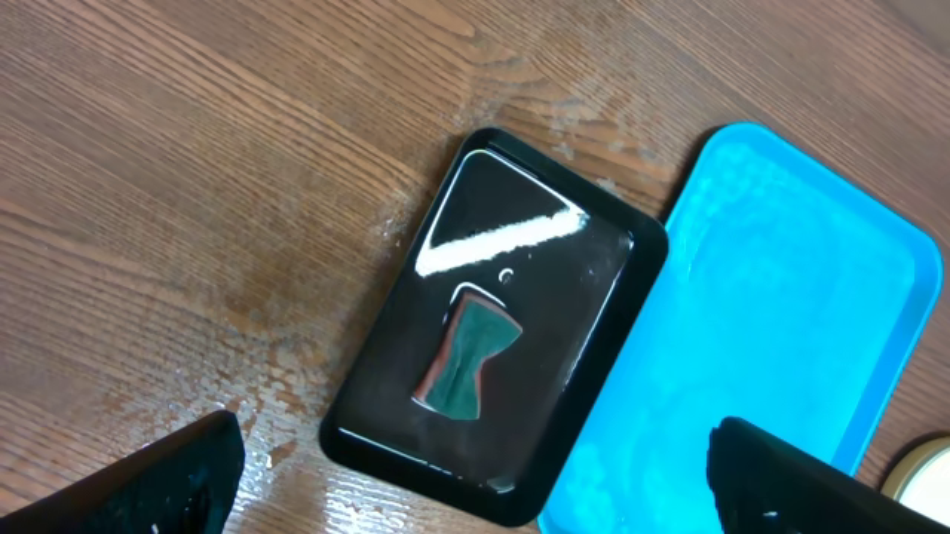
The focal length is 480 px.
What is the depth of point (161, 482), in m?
0.071
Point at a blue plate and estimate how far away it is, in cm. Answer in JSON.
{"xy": [780, 325], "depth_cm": 45.8}
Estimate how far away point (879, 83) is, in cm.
46.6
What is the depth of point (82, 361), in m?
0.339
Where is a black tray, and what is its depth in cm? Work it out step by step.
Location: (532, 242)
Edge pixels: (418, 491), (577, 175)
Apparent size = sqrt((577 - 418)^2 + (491 - 175)^2) = 354 px
Physical size ≈ 29.0 cm
Distance from the camera = focal length * physical size / apparent size = 480 * 29.0 / 354 = 39.3 cm
